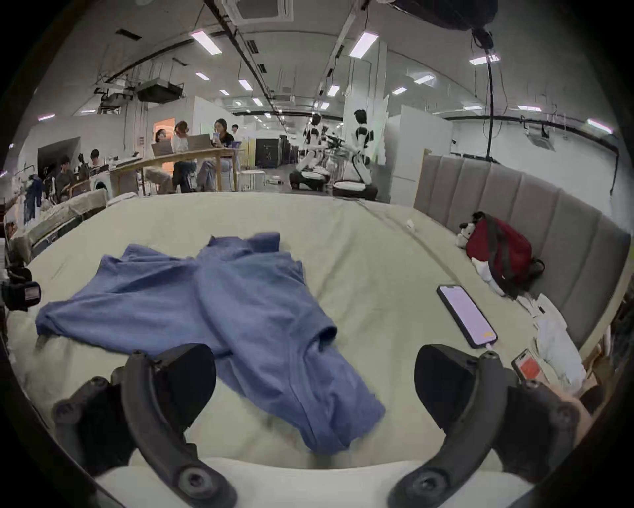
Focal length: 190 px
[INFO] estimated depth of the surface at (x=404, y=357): 20.5 centimeters
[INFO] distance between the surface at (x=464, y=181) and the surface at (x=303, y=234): 72.7 centimeters
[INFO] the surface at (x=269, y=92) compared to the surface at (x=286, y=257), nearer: the surface at (x=286, y=257)
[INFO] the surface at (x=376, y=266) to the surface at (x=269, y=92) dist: 910.3 centimeters
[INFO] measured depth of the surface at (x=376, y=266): 39.8 centimeters
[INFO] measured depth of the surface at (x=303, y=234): 50.8 centimeters
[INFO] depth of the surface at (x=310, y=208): 74.2 centimeters
